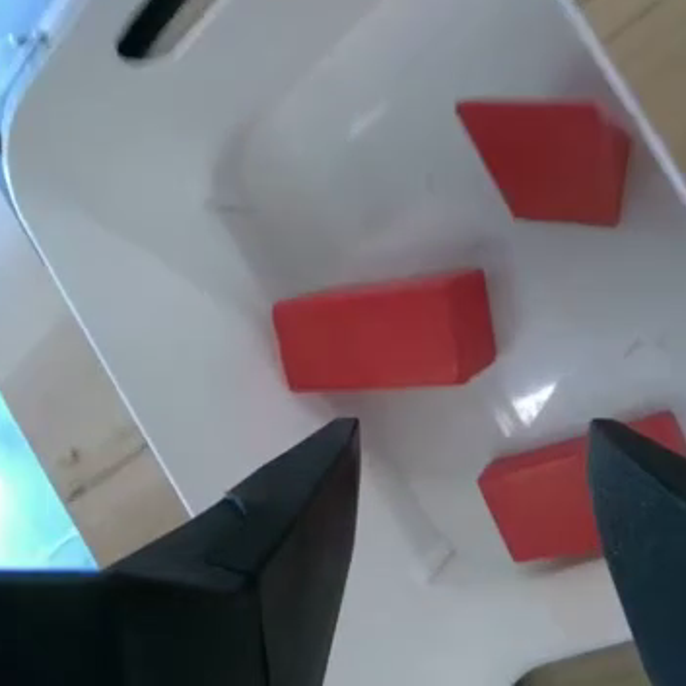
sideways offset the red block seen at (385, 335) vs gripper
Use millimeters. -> 22 mm to the left
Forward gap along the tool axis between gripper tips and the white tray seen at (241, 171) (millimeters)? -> about 138 mm
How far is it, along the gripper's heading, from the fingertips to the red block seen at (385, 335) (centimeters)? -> about 7.6 cm
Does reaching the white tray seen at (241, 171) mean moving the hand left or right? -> left
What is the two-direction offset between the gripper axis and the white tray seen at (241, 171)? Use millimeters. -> 77 mm to the left and 36 mm up
